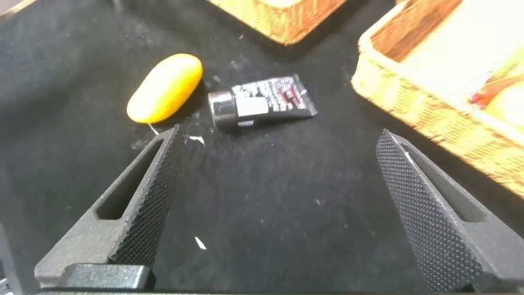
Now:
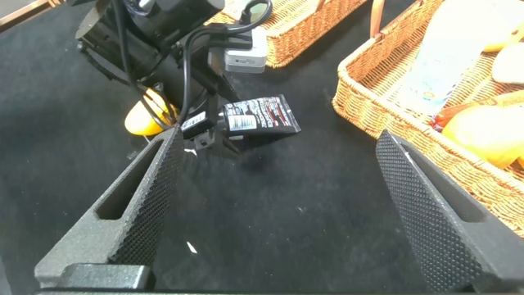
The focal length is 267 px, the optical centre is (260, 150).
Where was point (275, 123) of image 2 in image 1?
[288, 106]
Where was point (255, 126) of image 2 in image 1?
[266, 110]
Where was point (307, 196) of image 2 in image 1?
[325, 186]
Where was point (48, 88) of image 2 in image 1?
[50, 76]
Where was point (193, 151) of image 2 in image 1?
[200, 138]
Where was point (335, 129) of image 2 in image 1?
[356, 111]
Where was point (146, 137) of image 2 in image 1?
[151, 124]
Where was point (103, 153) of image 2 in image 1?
[106, 143]
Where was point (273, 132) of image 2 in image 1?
[286, 116]
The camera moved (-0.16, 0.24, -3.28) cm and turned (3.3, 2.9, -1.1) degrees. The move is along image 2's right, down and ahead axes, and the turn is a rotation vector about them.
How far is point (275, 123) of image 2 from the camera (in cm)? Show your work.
In image 1: (288, 106)
Lens distortion: small
Corrected for the turn = (288, 106) rotated by (-3.3, -2.9, 1.1) degrees = (275, 122)
Shift in y = 122 - 123 = -1 px, too small to triangulate
Depth ≈ 37.4 cm
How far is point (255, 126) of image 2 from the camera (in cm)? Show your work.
In image 1: (266, 110)
Lens distortion: small
Corrected for the turn = (266, 110) rotated by (-3.3, -2.9, 1.1) degrees = (253, 126)
Shift in x = 253 - 255 = -2 px, too small to triangulate
Depth ≈ 36.2 cm
